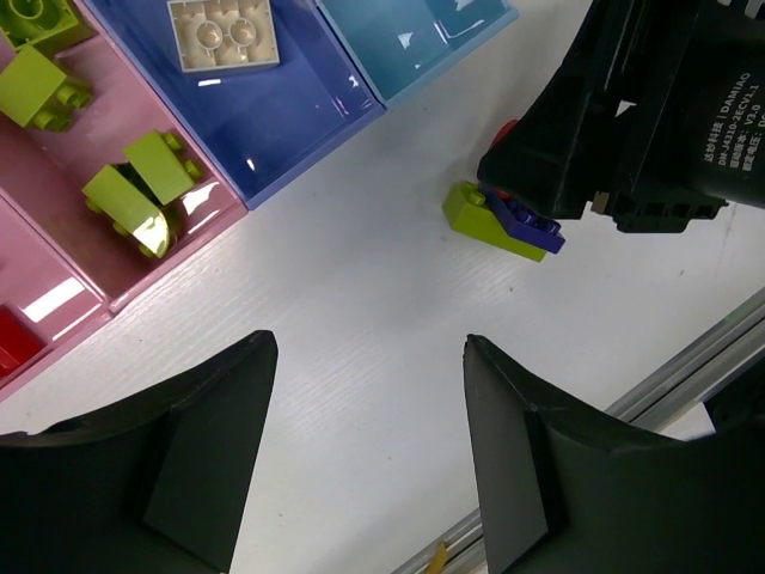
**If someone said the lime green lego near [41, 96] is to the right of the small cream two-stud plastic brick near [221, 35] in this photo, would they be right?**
no

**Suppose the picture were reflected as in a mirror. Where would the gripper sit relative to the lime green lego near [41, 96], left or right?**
left

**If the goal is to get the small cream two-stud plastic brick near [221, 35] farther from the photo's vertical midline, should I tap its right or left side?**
right

